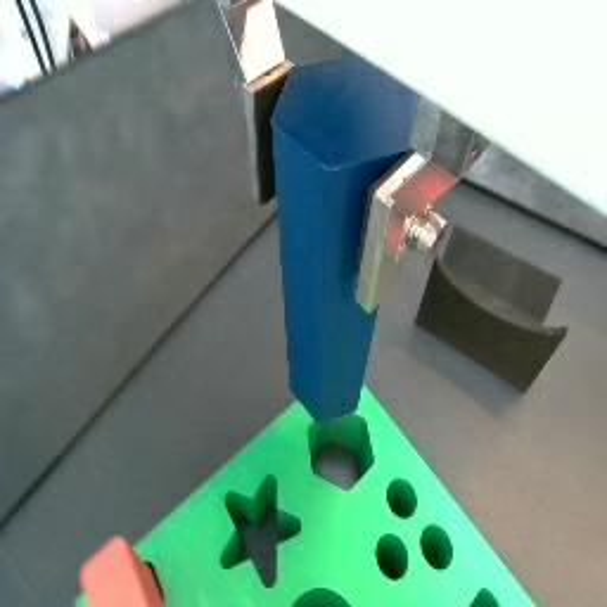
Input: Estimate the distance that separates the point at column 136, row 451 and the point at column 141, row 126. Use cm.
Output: Around 24.6 cm, point to point.
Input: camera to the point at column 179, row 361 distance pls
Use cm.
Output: 38.0 cm from the camera.
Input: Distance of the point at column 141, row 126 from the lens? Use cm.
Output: I'd estimate 38.6 cm.
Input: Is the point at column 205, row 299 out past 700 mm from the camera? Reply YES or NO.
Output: NO
